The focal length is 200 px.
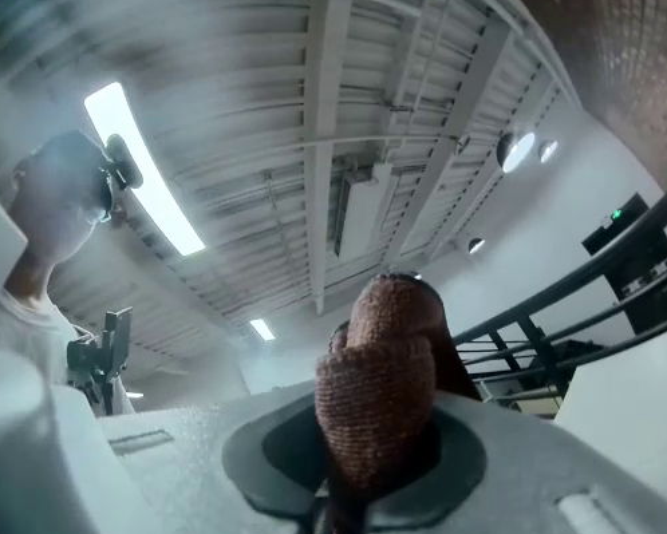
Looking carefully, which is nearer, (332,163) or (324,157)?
(324,157)

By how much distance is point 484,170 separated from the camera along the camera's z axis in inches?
131.71

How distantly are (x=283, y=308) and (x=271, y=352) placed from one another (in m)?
1.035

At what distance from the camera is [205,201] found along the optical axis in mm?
1737

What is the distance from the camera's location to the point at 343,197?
2.281 metres

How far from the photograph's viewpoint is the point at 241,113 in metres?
1.299

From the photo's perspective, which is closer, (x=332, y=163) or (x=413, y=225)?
(x=332, y=163)

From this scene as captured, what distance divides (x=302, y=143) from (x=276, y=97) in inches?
19.02

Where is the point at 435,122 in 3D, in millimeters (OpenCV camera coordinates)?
(1237, -1863, 2083)

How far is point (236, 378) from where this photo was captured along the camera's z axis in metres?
3.968

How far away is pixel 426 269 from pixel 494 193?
2901 millimetres

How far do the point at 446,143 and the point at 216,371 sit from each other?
19.583 ft

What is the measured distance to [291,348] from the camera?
4381 mm

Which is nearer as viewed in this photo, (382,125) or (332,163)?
(382,125)

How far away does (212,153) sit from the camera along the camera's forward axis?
1.435 metres

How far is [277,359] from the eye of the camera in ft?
13.832

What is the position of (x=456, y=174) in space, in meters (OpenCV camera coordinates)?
(2.258, -1.787, 3.249)

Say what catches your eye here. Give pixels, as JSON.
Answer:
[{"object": "bunched brown cloth", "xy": [378, 387]}]
